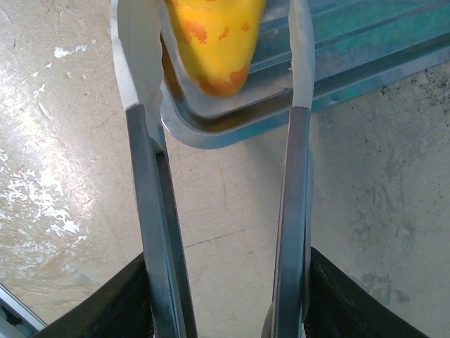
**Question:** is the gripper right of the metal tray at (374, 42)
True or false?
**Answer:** false

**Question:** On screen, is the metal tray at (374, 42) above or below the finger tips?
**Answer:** above

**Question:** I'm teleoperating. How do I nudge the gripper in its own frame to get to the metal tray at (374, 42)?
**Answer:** right by 10.9 cm, up by 6.1 cm, forward by 15.8 cm

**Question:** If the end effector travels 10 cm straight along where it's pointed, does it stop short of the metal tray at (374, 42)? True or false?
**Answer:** true

